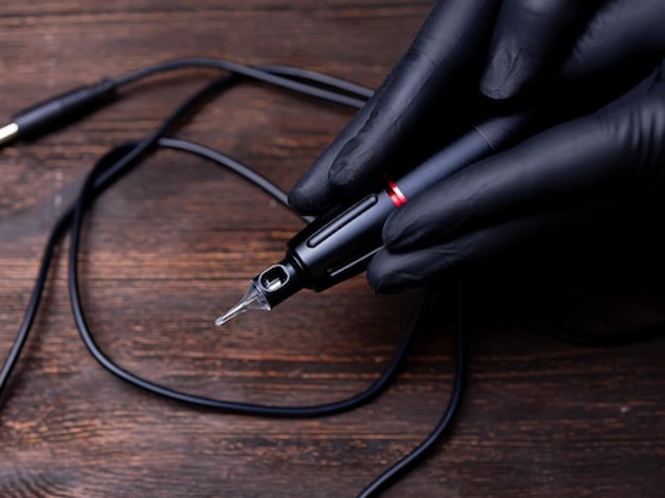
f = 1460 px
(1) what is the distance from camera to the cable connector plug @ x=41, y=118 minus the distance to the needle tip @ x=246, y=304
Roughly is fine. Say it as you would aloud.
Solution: Seven centimetres
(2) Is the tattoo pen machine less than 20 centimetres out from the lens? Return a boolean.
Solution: False
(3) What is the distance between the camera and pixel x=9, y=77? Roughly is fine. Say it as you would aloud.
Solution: Fifty-seven centimetres
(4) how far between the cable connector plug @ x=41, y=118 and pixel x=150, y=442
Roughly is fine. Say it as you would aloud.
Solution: Thirteen centimetres
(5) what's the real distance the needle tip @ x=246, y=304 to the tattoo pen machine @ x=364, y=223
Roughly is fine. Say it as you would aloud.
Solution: Five centimetres
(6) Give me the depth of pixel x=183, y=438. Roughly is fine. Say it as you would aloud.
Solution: Fifty centimetres
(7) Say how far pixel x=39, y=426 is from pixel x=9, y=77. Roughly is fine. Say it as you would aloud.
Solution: Fifteen centimetres
